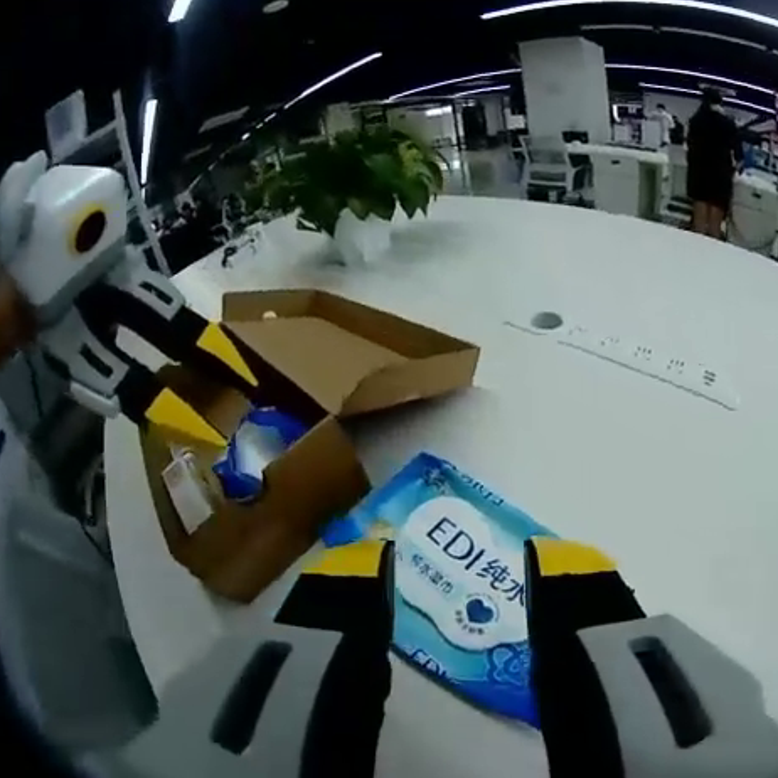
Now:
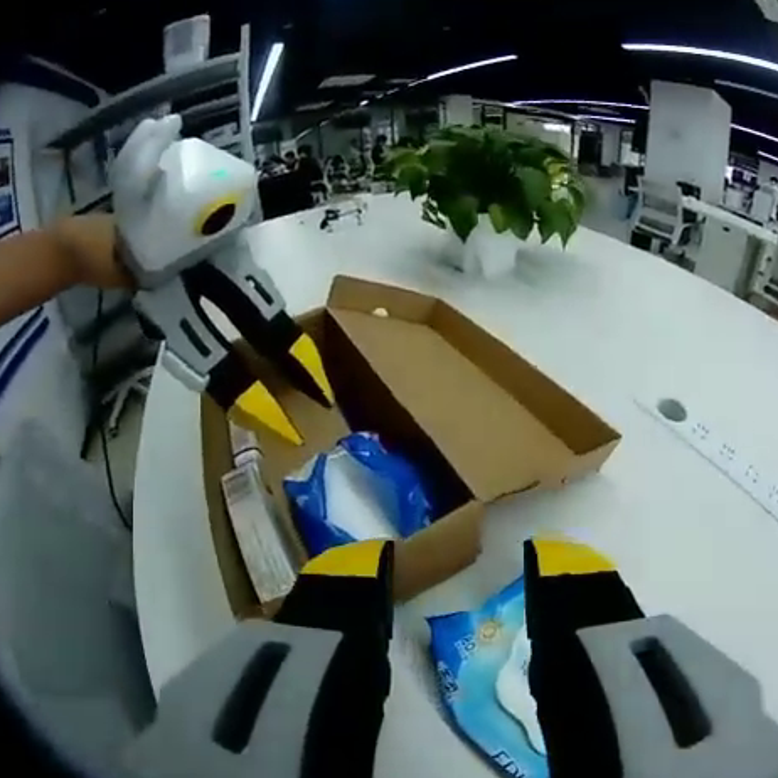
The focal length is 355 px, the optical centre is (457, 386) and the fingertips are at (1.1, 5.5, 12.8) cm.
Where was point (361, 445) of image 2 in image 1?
[260, 416]
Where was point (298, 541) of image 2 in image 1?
[223, 497]
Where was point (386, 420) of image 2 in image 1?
[280, 395]
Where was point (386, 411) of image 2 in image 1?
[281, 388]
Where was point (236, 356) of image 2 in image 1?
[140, 368]
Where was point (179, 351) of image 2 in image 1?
[82, 378]
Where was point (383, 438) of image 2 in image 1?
[278, 407]
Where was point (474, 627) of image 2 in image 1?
[362, 529]
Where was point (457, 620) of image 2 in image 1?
[342, 524]
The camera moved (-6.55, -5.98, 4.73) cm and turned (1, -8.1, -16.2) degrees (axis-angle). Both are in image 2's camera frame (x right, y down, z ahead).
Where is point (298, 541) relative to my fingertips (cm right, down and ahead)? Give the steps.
Match in image 1: (223, 497)
Lens distortion: too large to triangulate
Estimated depth ≈ 24.4 cm
Right of the camera ≈ -12.7 cm
Down from the camera ≈ 12.4 cm
Offset = (right, down, depth) - fingertips = (-12.7, 12.4, 24.4) - (1.1, 5.5, 12.8) = (-13.8, 6.9, 11.6) cm
Between the fingers? no
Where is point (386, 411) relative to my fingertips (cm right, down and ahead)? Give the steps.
Match in image 1: (281, 388)
Lens distortion: too large to triangulate
Estimated depth ≈ 27.8 cm
Right of the camera = (x - centre x) × depth / focal length = (386 - 457) × 27.8 / 355 = -5.6 cm
Down from the camera = (y - centre y) × depth / focal length = (411 - 386) × 27.8 / 355 = 2.0 cm
Offset = (right, down, depth) - fingertips = (-5.6, 2.0, 27.8) - (1.1, 5.5, 12.8) = (-6.7, -3.5, 15.0) cm
Between the fingers? no
